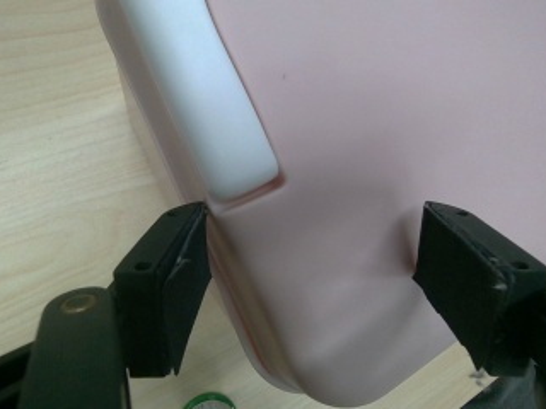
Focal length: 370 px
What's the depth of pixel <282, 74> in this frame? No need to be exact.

about 10 cm

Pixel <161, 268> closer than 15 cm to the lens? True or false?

true

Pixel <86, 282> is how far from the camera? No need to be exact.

about 22 cm

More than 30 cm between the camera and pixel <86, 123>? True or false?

false

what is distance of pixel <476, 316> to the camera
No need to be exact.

about 8 cm

